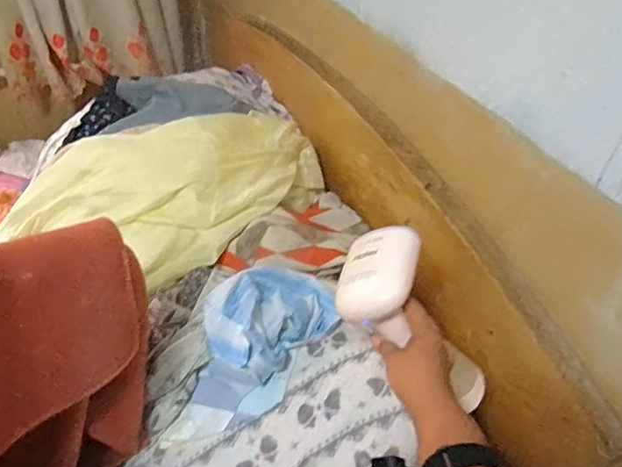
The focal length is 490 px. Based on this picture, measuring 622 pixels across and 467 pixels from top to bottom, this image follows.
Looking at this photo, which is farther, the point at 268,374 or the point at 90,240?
the point at 268,374

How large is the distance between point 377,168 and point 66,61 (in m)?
1.02

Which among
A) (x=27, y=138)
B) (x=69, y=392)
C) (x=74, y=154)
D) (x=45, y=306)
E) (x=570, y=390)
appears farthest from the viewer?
(x=27, y=138)

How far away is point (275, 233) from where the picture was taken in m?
0.85

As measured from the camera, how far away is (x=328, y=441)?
690mm

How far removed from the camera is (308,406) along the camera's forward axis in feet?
2.35

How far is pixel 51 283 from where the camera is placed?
469 mm

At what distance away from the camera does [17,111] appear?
4.698 ft

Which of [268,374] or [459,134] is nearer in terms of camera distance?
[268,374]

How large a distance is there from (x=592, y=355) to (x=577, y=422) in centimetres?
9.8

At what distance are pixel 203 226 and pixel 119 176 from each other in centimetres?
16.2

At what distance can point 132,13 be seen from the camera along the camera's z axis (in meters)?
1.37

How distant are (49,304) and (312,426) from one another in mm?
404

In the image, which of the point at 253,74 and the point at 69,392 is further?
the point at 253,74

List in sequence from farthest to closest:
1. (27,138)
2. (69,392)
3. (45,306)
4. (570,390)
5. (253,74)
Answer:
(27,138) → (253,74) → (570,390) → (69,392) → (45,306)

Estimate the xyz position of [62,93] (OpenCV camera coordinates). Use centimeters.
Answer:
(-75.7, -42.6, 145.3)

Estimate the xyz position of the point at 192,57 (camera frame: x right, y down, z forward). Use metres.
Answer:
(-0.416, -0.615, 1.701)

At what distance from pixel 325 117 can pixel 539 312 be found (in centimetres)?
59.6

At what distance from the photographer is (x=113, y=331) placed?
558 mm

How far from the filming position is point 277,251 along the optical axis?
85.4 cm

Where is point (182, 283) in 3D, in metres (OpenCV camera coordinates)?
(-0.212, 0.083, 0.795)

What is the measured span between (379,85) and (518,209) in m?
0.33

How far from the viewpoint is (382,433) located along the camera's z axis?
0.70m
